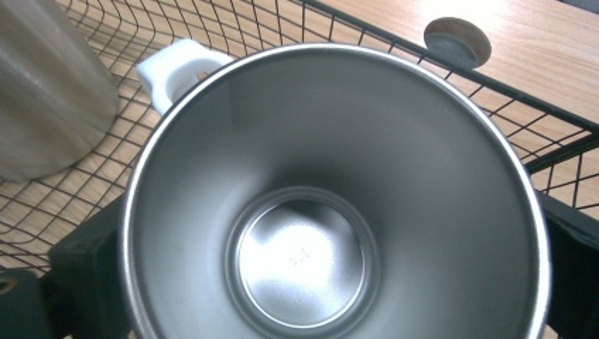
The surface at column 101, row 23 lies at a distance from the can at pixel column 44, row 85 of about 100 mm.
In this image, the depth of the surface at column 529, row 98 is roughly 110 mm.
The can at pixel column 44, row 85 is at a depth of 135 mm.
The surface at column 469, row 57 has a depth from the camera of 231 mm.
